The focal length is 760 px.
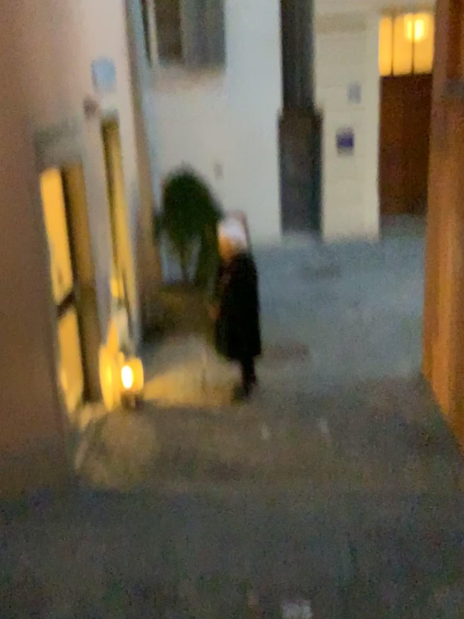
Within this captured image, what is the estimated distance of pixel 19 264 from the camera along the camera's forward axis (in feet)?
14.5

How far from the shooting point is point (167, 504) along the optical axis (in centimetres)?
340

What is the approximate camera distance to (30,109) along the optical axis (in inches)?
184

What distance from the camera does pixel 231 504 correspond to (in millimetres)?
3380

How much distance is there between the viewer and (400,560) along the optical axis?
9.26ft

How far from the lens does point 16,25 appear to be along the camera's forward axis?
14.5 ft

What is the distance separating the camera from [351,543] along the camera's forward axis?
296cm

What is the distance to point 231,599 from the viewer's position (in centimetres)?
263

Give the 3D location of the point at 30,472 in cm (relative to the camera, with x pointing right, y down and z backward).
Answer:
(-119, 97, -443)

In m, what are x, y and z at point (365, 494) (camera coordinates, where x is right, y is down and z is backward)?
(0.59, 0.82, -3.43)

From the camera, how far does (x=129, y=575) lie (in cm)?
279

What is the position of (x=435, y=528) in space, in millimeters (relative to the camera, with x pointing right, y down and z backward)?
(791, 854, -2998)
